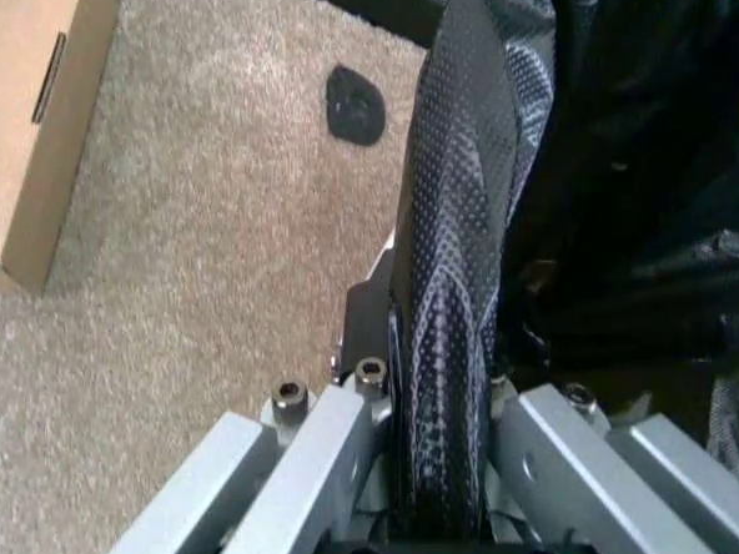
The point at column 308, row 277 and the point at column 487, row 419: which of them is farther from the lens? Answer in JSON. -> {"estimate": "point at column 308, row 277"}
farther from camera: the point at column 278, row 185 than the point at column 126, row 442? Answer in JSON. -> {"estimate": true}
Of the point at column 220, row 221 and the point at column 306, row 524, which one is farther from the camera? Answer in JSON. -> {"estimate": "point at column 220, row 221"}
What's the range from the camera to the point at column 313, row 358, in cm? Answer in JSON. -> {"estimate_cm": 31.7}
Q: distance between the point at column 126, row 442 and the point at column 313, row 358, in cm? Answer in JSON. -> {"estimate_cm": 13.1}
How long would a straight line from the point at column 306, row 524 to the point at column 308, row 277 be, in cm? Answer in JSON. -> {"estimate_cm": 27.3}
